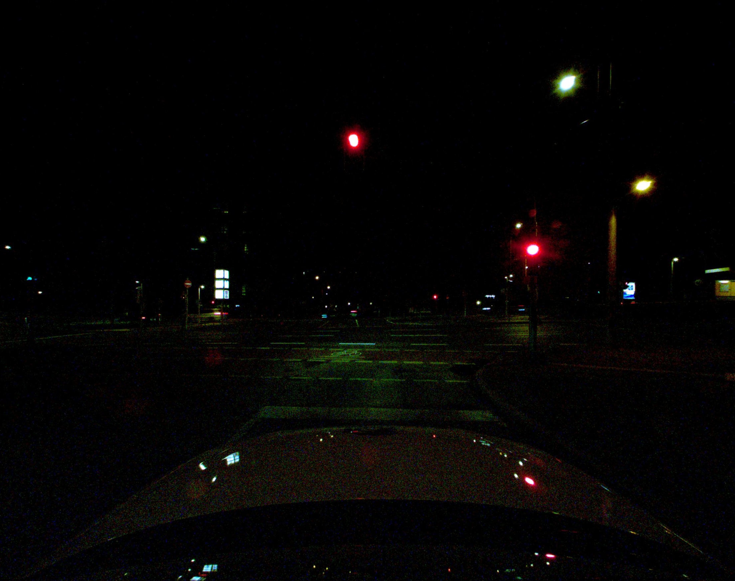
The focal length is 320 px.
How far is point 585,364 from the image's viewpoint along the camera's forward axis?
26.2ft

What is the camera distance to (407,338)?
1550cm

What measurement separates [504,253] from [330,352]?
148 ft

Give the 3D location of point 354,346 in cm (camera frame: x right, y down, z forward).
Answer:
(-50, 215, 1239)

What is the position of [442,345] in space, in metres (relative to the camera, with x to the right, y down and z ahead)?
(3.03, 2.19, 12.99)

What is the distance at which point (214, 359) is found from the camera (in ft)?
30.4

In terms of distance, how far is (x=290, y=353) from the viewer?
1065 cm

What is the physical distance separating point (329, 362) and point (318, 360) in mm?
396

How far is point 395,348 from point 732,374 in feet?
26.8

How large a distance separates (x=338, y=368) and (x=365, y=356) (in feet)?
6.57

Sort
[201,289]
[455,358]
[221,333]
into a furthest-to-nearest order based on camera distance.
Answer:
[201,289] > [221,333] > [455,358]

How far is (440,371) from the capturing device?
778 cm

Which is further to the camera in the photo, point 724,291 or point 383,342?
point 724,291

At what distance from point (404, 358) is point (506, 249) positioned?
1749 inches

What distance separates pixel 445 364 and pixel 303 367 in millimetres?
3780

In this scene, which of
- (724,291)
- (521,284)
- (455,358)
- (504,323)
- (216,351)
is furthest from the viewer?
(521,284)

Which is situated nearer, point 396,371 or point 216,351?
point 396,371

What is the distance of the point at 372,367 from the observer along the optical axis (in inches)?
321

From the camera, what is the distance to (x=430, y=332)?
18125 millimetres

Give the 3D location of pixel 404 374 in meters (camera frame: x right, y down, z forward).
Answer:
(0.86, 1.91, 7.33)

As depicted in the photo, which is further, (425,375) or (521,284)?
(521,284)

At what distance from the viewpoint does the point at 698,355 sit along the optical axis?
8321 mm

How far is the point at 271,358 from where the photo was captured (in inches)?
381
